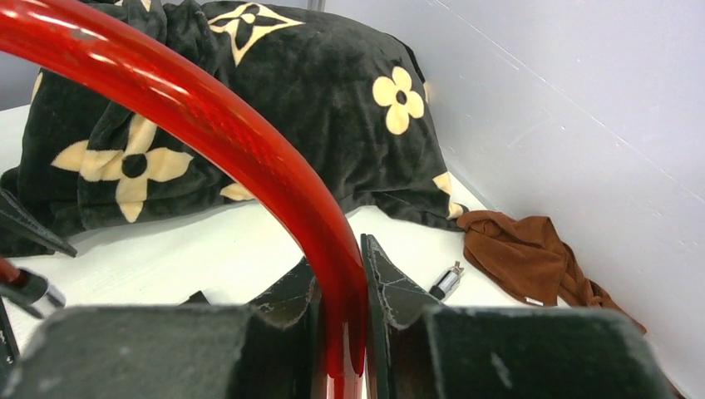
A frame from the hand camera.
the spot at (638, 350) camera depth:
3.2 centimetres.
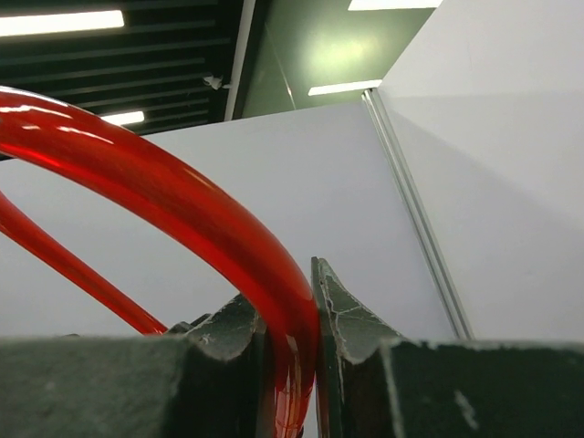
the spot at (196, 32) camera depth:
224.1 centimetres.
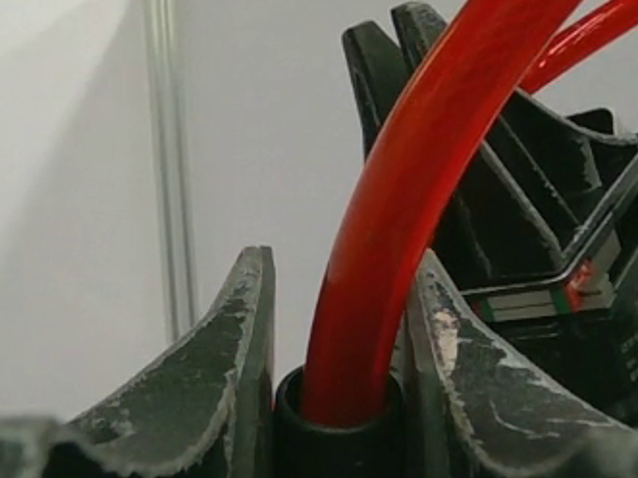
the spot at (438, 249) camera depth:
24.1 centimetres.
